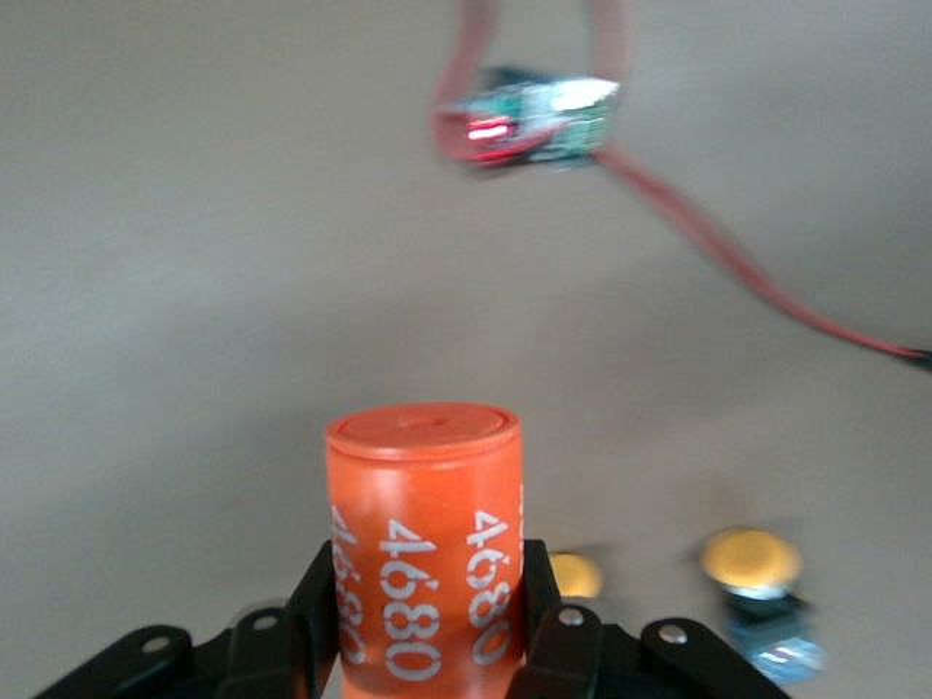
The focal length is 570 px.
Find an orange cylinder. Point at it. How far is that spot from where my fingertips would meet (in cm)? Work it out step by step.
Where the fingertips would meet: pixel (435, 569), depth ~ 16.4 cm
Orange cylinder: pixel (423, 540), depth ~ 11.5 cm
Ahead = object depth - fingertip depth = 11.5 - 16.4 = -4.9 cm
Right of the fingertips ~ 0.1 cm
Down from the fingertips ~ -2.5 cm
Total distance = sqrt(ahead**2 + right**2 + down**2) = sqrt((-4.9)**2 + 0.1**2 + (-2.5)**2) = 5.5 cm
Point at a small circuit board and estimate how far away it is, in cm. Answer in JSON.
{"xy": [532, 117], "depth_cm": 24.1}
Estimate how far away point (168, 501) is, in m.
0.299
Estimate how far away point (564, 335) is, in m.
0.277
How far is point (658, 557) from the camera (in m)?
0.310
